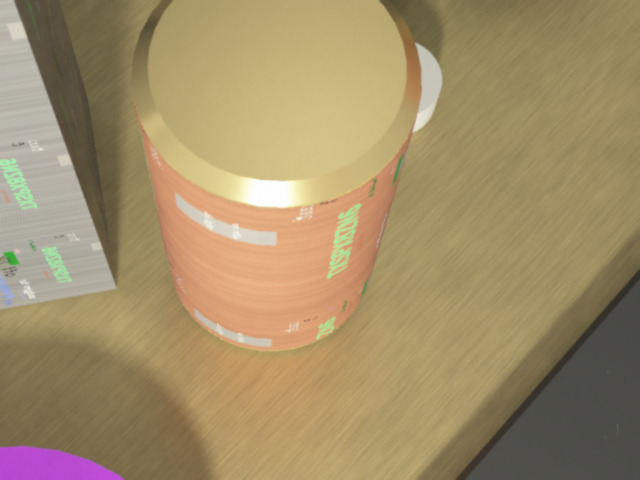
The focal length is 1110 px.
From the camera's viewpoint, the farther of the surface at (233, 69) and the surface at (221, 271) is the surface at (221, 271).
The can at (274, 155) appears at a camera distance of 0.239 meters.
Comparing the surface at (101, 471) with the surface at (203, 215), the object at greater depth is the surface at (101, 471).
Of the pair the surface at (326, 22) and the surface at (278, 465), the one farther out is the surface at (278, 465).
Measured from the camera, the surface at (89, 291) is 0.350 meters away.
